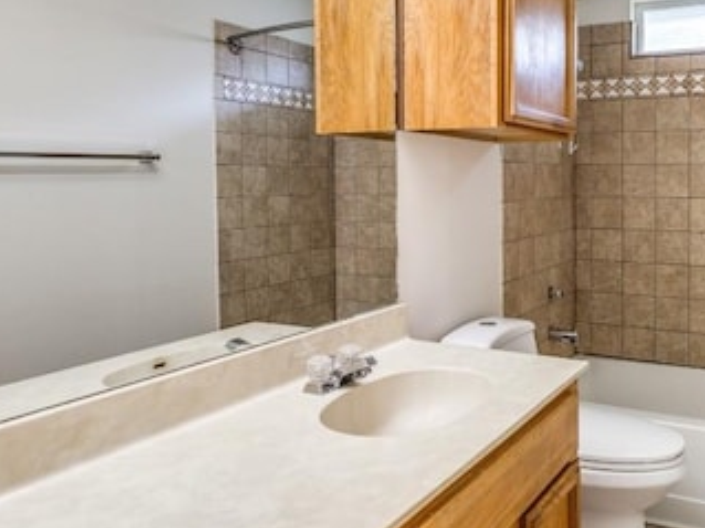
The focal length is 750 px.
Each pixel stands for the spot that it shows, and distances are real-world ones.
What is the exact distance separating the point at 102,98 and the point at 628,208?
9.18ft

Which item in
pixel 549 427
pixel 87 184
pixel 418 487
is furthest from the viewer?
pixel 549 427

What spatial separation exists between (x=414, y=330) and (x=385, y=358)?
0.31m

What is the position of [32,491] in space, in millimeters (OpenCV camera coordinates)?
(-442, 319, 1080)

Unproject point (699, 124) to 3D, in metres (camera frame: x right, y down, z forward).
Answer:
(1.56, -0.63, 3.25)

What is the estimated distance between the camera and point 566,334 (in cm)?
287

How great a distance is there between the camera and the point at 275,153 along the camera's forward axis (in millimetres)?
1636

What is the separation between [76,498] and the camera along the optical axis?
105 centimetres

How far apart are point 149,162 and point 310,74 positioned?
54 cm

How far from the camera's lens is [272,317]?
63.1 inches

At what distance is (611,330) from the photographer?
3.53m

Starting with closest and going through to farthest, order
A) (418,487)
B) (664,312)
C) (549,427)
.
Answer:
(418,487) < (549,427) < (664,312)

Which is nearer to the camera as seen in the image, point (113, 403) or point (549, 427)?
point (113, 403)

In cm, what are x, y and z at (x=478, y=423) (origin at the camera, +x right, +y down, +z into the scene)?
(22, 28, 129)

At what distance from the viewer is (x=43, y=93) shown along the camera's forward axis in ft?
3.72

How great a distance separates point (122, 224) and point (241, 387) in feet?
1.32

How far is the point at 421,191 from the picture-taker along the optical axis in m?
2.12

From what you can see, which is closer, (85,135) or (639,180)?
(85,135)

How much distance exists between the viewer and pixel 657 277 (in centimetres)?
340

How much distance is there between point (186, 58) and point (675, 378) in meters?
2.78

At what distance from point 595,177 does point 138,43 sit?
8.87 feet

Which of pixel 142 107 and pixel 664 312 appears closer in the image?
pixel 142 107

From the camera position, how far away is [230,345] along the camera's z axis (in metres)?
1.49
